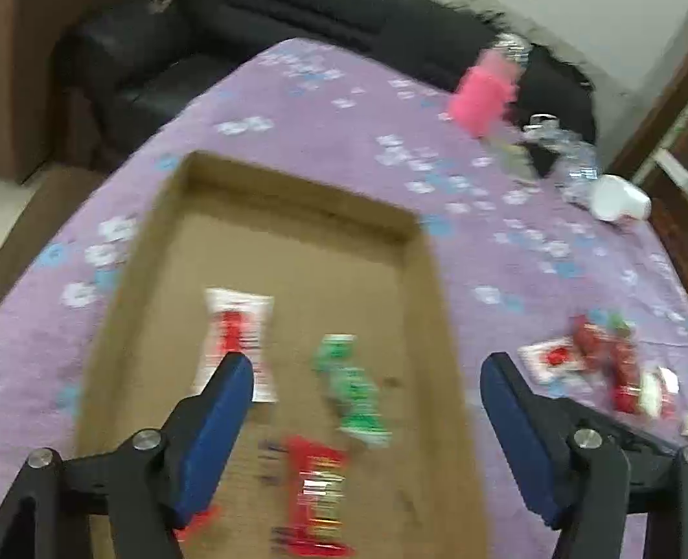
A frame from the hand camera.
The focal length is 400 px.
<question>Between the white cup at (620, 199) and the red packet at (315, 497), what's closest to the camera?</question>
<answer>The red packet.</answer>
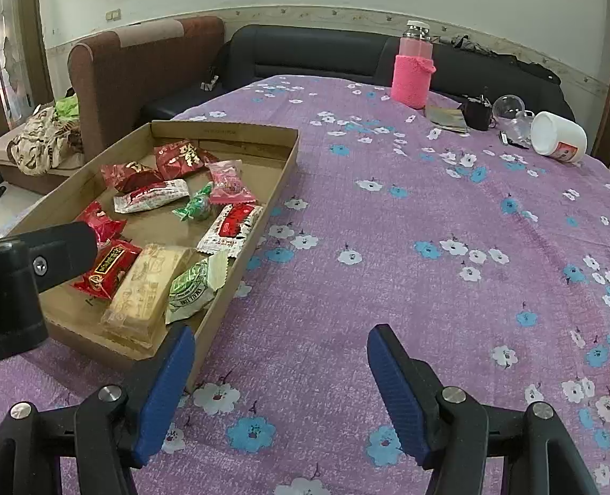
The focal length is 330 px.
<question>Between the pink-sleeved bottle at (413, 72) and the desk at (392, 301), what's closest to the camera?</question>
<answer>The desk.</answer>
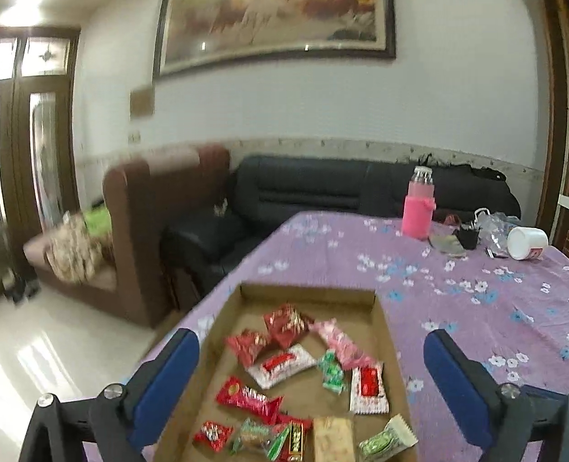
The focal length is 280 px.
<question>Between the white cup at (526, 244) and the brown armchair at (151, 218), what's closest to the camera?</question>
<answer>The white cup.</answer>
